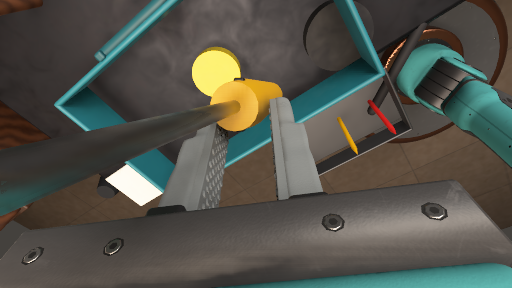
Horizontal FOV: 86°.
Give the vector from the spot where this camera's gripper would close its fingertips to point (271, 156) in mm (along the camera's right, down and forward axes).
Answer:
(102, 93, 1572)

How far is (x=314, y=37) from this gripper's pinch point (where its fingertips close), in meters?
0.432

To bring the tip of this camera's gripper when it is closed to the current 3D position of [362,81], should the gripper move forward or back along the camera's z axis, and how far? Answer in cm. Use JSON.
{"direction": "forward", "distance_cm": 33.0}

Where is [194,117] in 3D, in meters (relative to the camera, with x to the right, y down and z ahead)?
(-0.015, -0.007, 0.068)

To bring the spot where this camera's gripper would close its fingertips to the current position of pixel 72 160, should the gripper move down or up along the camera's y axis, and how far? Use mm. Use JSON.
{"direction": "down", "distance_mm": 16}

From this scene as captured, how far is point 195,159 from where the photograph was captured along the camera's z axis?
10.9 cm

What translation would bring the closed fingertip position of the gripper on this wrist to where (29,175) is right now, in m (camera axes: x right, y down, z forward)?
(-0.017, 0.017, -0.126)

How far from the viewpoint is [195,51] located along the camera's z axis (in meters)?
0.565

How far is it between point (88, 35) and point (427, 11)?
0.666 m

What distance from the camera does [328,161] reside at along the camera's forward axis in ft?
2.350

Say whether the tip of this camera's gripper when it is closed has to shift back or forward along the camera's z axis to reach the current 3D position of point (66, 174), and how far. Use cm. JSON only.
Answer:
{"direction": "back", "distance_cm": 12.2}

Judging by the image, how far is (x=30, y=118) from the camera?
651 millimetres

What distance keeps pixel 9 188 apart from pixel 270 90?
5.92 inches

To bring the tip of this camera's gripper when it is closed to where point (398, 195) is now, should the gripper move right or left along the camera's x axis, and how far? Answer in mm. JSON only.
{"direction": "right", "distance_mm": 36}

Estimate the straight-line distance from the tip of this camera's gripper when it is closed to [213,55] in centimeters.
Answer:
43.0

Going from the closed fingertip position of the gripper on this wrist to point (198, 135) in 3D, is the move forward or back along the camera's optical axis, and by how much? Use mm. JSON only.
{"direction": "back", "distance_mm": 27}

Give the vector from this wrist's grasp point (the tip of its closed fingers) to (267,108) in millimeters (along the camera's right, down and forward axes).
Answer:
(10, -4, -11)

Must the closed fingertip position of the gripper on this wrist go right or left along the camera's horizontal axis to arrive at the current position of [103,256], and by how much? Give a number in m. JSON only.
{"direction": "left", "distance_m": 0.030}

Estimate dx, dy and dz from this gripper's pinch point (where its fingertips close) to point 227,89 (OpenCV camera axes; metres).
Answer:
(-0.008, -0.010, -0.032)
